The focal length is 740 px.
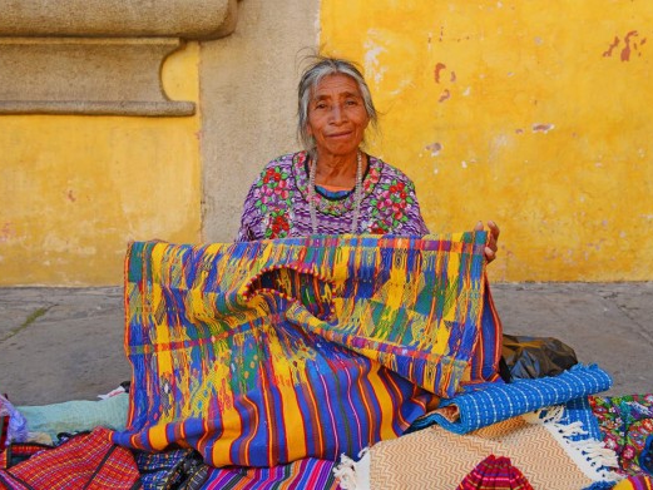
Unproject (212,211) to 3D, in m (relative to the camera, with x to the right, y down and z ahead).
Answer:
(-0.76, -0.23, 4.95)

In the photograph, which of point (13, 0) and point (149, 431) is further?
point (13, 0)

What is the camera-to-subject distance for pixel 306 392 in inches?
88.7

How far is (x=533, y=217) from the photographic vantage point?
490 centimetres

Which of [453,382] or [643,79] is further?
[643,79]

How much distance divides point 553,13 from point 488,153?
0.97m

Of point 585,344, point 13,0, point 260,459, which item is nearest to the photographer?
point 260,459

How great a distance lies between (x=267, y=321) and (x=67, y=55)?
10.1 feet

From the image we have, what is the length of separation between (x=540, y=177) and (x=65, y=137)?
3127mm

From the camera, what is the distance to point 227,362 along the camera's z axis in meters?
2.41

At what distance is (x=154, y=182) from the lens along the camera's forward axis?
4.92 meters

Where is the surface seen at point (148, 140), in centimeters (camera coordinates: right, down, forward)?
(-117, -68, 487)

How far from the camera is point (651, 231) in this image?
4.85 m

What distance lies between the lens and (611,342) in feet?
12.4

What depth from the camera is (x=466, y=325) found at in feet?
7.57

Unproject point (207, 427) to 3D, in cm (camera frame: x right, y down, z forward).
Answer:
(-36, 55, 222)

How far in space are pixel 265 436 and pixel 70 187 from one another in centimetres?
326

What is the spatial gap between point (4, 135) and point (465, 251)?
3.63 metres

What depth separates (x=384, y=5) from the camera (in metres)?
4.72

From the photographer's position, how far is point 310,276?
8.00 feet

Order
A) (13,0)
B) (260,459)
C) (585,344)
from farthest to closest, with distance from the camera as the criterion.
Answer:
(13,0) > (585,344) > (260,459)

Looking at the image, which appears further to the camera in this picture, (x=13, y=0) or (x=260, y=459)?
(x=13, y=0)

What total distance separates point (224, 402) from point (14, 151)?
3263 millimetres
